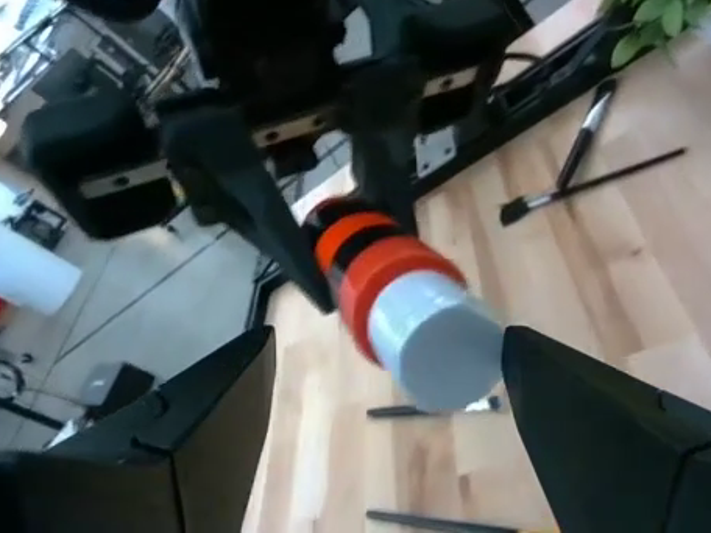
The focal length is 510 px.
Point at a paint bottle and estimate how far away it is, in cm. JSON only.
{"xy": [426, 331], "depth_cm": 10.2}
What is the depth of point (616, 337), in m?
0.330
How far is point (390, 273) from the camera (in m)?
0.121
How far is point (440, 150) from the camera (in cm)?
56.7
